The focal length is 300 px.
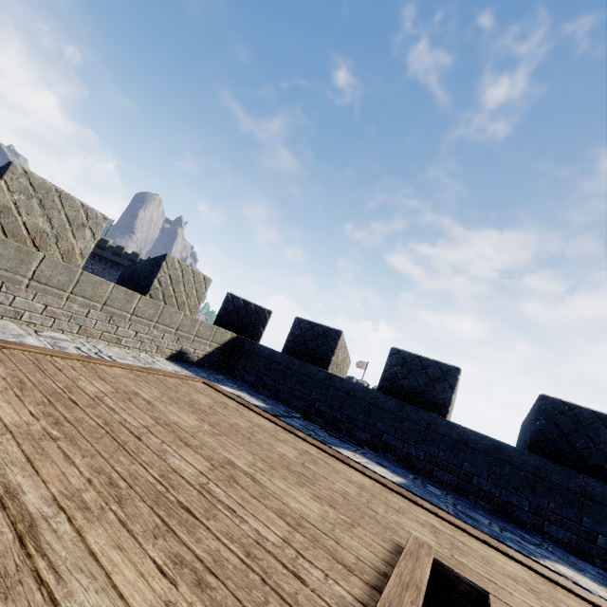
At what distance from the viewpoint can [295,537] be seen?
185cm

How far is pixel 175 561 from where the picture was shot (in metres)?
1.31

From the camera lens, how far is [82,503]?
1426 mm

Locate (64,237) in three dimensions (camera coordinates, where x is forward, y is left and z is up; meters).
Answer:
(4.70, 3.69, 1.02)

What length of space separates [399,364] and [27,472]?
5.77m

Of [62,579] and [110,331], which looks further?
[110,331]

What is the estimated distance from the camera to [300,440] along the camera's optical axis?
4.18 metres

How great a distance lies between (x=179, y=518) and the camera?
160 centimetres

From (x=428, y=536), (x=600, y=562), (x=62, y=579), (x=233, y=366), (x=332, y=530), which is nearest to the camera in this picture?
(x=62, y=579)

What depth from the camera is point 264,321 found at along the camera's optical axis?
8484mm

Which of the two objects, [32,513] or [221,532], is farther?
[221,532]

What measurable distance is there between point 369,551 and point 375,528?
418 millimetres

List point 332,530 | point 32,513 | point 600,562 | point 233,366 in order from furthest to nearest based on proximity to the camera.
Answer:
point 233,366
point 600,562
point 332,530
point 32,513

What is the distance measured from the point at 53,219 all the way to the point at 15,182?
60 centimetres

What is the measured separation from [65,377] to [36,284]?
2.27 meters

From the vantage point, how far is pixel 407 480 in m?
4.39

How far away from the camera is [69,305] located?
473 centimetres

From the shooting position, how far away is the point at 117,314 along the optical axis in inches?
210

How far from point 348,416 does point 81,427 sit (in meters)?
4.80

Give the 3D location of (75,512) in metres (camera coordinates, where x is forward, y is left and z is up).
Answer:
(1.35, 1.02, -0.93)

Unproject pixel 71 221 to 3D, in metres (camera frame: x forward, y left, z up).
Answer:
(4.72, 3.61, 1.28)

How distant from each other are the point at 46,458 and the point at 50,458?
2cm

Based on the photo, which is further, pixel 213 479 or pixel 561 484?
pixel 561 484
